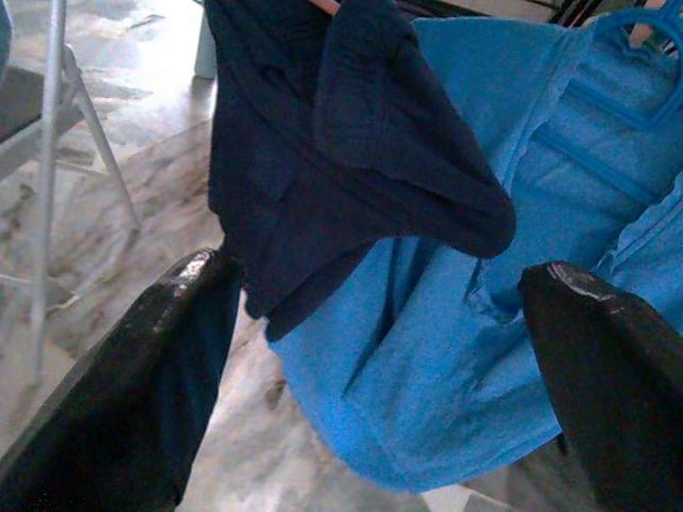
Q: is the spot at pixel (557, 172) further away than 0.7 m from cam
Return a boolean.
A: false
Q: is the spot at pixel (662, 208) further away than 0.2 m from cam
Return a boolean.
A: true
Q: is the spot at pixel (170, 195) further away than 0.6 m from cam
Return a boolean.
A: true
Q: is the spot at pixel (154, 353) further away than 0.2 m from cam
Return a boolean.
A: false
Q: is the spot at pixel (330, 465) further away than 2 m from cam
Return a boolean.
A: false
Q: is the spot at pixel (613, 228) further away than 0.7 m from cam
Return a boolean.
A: false
